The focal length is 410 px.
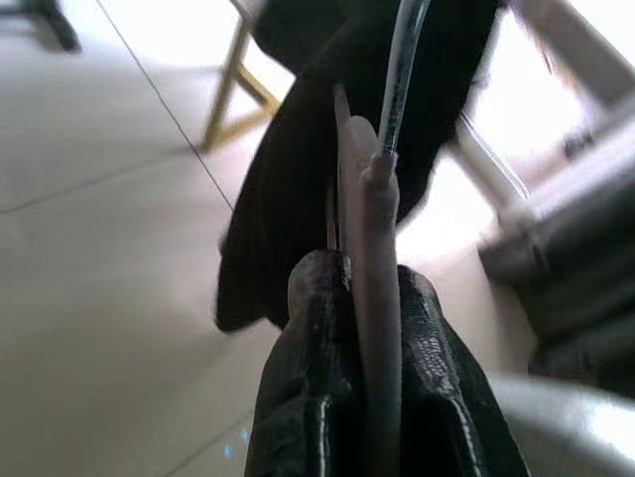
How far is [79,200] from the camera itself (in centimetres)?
81.7

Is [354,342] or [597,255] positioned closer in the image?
[354,342]

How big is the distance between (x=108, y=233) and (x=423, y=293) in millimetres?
866

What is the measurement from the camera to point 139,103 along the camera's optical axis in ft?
3.012

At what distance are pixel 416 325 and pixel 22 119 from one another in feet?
3.435

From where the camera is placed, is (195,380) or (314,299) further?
(195,380)

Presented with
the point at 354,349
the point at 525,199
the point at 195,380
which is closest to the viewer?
the point at 354,349

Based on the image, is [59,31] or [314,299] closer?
[314,299]

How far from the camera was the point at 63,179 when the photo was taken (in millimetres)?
822

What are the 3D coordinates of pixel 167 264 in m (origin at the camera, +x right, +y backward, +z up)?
(-0.310, -0.814, -0.044)

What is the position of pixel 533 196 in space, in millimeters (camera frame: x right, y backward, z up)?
(645, -1157, 142)

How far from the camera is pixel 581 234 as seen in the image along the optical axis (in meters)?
0.912

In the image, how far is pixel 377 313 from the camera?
0.060m

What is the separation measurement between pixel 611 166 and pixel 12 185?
53.63 inches

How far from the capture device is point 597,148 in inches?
42.42

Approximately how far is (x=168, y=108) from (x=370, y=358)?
1.006 meters

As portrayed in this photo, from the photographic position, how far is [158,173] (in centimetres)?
86.7

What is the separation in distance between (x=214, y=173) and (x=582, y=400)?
2.615 feet

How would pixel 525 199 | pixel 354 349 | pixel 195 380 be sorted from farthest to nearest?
pixel 525 199 → pixel 195 380 → pixel 354 349

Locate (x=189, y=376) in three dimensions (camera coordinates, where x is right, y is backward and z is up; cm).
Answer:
(-25.1, -77.1, -25.9)

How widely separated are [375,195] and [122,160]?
924 mm

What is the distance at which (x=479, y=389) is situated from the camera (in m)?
0.060

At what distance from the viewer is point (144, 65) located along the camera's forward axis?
96.3 centimetres
